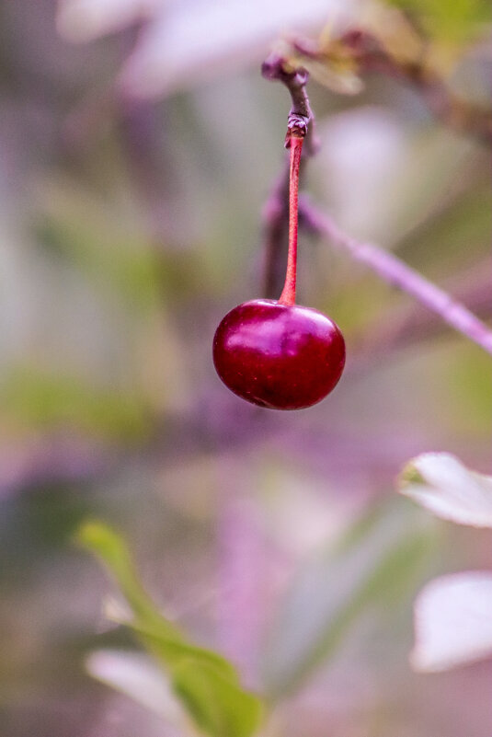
### Determine the physical width of the ripe cherry at pixel (280, 338). [cm] Tell me briefly.
It's about 1.3 centimeters across.

### Determine the length of the cherry stem. [cm] Tell me briefly.
Somewhere around 1.6 centimeters.

### Next: overall length of the ripe cherry at pixel (280, 338). [cm] Tell me briefly.
About 2.6 centimeters, I think.

### What depth would a depth sensor at the camera report for the cherry stem (cm)? Tell me briefly.
Maybe 12.6 centimeters.

### Of the ripe cherry at pixel (280, 338) and the blurred green leaf at pixel (345, 593), which lies nearer to the camera? Tell me briefly.
The ripe cherry sits closer.

